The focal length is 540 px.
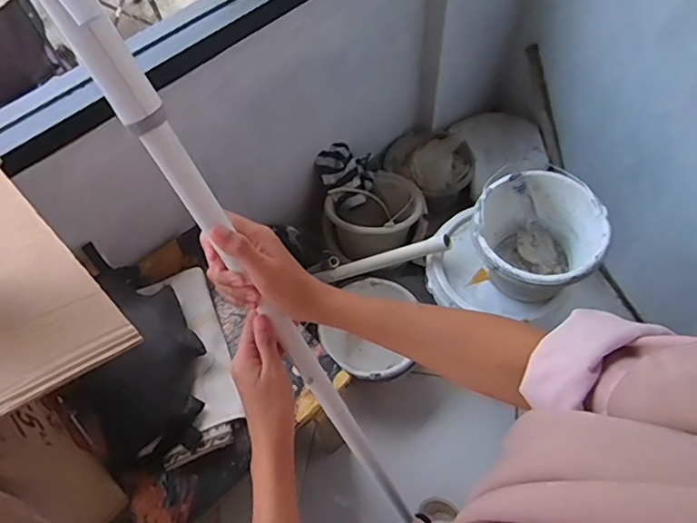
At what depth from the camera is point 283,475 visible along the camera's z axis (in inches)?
17.23

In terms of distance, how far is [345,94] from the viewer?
135.3 cm

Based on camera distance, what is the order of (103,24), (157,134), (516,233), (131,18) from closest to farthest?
(103,24), (157,134), (516,233), (131,18)

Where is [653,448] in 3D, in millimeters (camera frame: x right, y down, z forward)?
(137, 84, 241)

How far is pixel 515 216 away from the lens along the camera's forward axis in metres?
1.12

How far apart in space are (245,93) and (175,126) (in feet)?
0.58

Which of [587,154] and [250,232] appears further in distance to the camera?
[587,154]

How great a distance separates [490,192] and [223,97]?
1.963ft

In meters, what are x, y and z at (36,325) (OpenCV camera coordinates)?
(-0.375, 0.077, 0.645)

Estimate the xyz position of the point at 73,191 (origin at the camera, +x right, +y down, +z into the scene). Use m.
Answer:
(-0.528, -0.135, 1.029)

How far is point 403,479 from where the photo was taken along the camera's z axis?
132.3cm

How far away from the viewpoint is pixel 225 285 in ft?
1.46

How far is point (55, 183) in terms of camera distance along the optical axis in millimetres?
1007

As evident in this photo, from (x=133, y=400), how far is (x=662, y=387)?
866 millimetres

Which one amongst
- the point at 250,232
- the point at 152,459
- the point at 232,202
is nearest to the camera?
the point at 250,232

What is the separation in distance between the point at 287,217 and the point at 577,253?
2.315 ft

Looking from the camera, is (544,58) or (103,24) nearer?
(103,24)

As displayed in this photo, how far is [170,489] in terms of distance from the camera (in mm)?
918

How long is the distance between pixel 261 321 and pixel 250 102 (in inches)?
33.25

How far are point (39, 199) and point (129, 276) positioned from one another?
0.21 metres

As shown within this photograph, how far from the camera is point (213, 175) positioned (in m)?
1.20

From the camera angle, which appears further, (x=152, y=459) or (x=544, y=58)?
(x=544, y=58)

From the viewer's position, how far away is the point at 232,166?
4.035 ft
